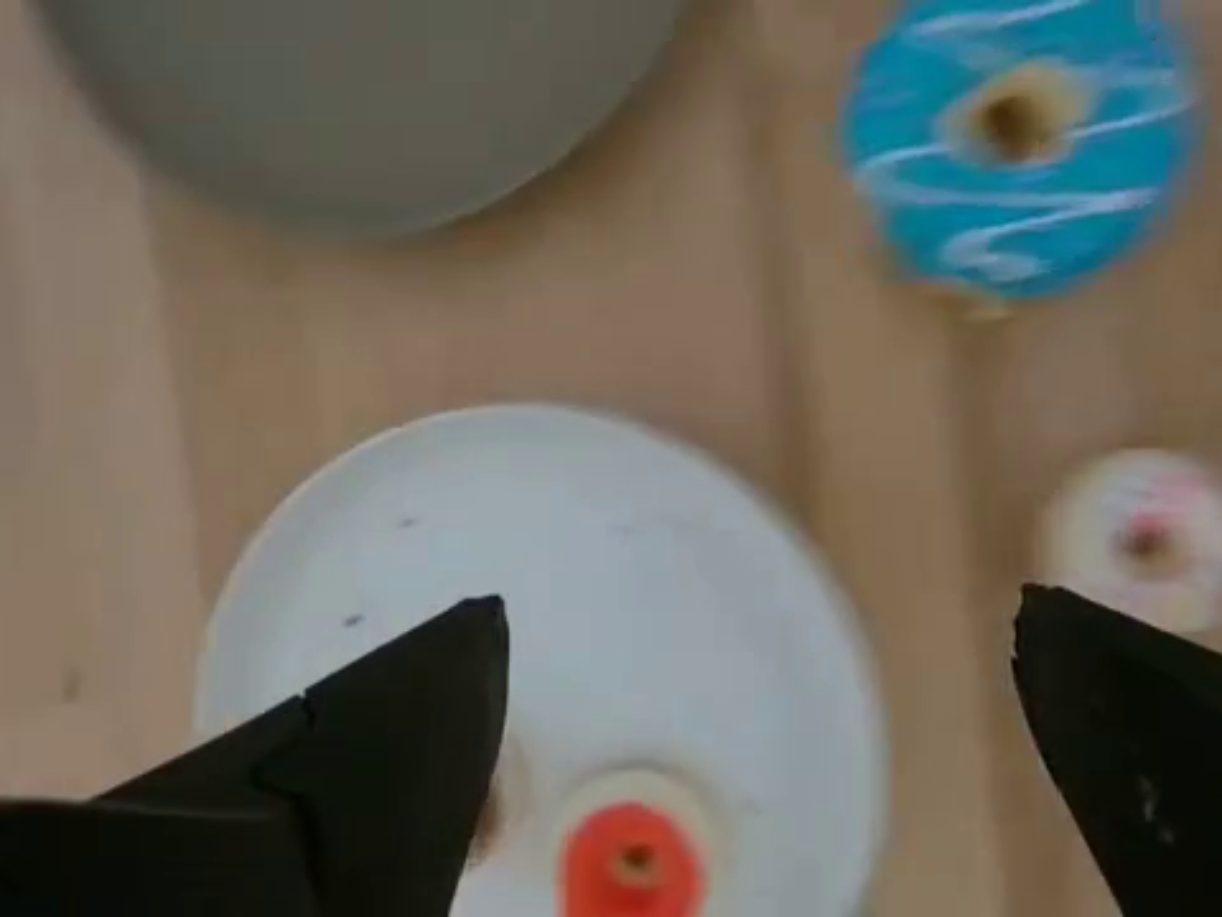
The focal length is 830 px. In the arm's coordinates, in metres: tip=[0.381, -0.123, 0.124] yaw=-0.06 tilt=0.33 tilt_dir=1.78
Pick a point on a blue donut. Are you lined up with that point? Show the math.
Blue donut: at (1017, 128)
Spot straight below the gripper: (756, 524)
Error right in the picture ≈ 0.063 m
Error up in the picture ≈ 0.098 m
Picture right, in the arm's axes = (cos(yaw), sin(yaw)) = (cos(-0.06), sin(-0.06)) = (0.998, -0.060)
Picture up, in the arm's axes = (-sin(yaw), cos(yaw)) = (0.060, 0.998)
Move = error right · picture right + error up · picture up = 0.063 · (0.998, -0.060) + 0.098 · (0.060, 0.998) = (0.069, 0.094) m
Goal = tip + move = (0.381, -0.123) + (0.069, 0.094) = (0.450, -0.029) m
Length of the move = √(0.069² + 0.094²) = 0.117 m
Lined up (within 0.02 m)? 0.117 ≥ 0.02, so no
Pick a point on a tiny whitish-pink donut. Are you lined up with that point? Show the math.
Tiny whitish-pink donut: at (1149, 541)
Spot straight below the gripper: (756, 524)
Error right in the picture ≈ 0.104 m
Error up in the picture ≈ -0.005 m
Picture right, in the arm's axes = (cos(yaw), sin(yaw)) = (cos(-0.06), sin(-0.06)) = (0.998, -0.060)
Picture up, in the arm's axes = (-sin(yaw), cos(yaw)) = (0.060, 0.998)
Move = error right · picture right + error up · picture up = 0.104 · (0.998, -0.060) + (-0.005) · (0.060, 0.998) = (0.103, -0.011) m
Goal = tip + move = (0.381, -0.123) + (0.103, -0.011) = (0.484, -0.134) m
Length of the move = √(0.103² + (-0.011)²) = 0.104 m
Lined up (within 0.02 m)? 0.104 ≥ 0.02, so no
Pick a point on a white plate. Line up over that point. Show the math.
White plate: at (546, 612)
Spot straight below the gripper: (756, 524)
Error right in the picture ≈ -0.061 m
Error up in the picture ≈ -0.028 m
Picture right, in the arm's axes = (cos(yaw), sin(yaw)) = (cos(-0.06), sin(-0.06)) = (0.998, -0.060)
Picture up, in the arm's axes = (-sin(yaw), cos(yaw)) = (0.060, 0.998)
Move = error right · picture right + error up · picture up = -0.061 · (0.998, -0.060) + (-0.028) · (0.060, 0.998) = (-0.063, -0.024) m
Goal = tip + move = (0.381, -0.123) + (-0.063, -0.024) = (0.318, -0.147) m
Length of the move = √((-0.063)² + (-0.024)²) = 0.067 m
Lined up before the move (within 0.02 m)? 0.067 ≥ 0.02, so no
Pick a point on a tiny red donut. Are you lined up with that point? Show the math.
Tiny red donut: at (630, 862)
Spot straight below the gripper: (756, 524)
Error right in the picture ≈ -0.036 m
Error up in the picture ≈ -0.098 m
Picture right, in the arm's axes = (cos(yaw), sin(yaw)) = (cos(-0.06), sin(-0.06)) = (0.998, -0.060)
Picture up, in the arm's axes = (-sin(yaw), cos(yaw)) = (0.060, 0.998)
Move = error right · picture right + error up · picture up = -0.036 · (0.998, -0.060) + (-0.098) · (0.060, 0.998) = (-0.042, -0.096) m
Goal = tip + move = (0.381, -0.123) + (-0.042, -0.096) = (0.339, -0.219) m
Length of the move = √((-0.042)² + (-0.096)²) = 0.105 m
Lined up (within 0.02 m)? 0.105 ≥ 0.02, so no
